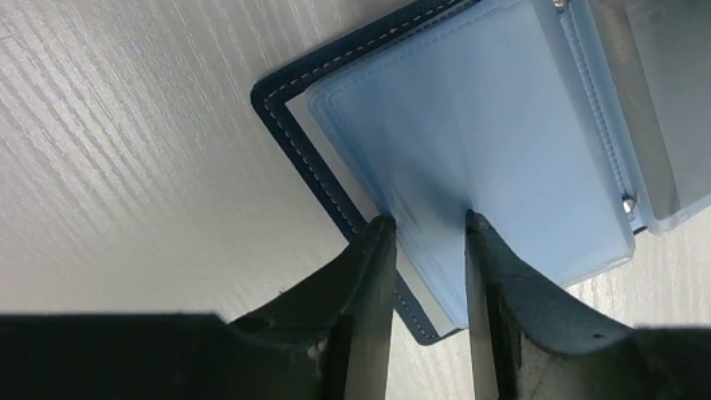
| hand lateral shift for the card holder at (560, 87) | 3.4 centimetres to the right |
| range to the grey credit card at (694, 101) from gripper tips | 8.4 centimetres |
| the card holder at (560, 87) depth along approach from the jaw tips | 2.1 centimetres |
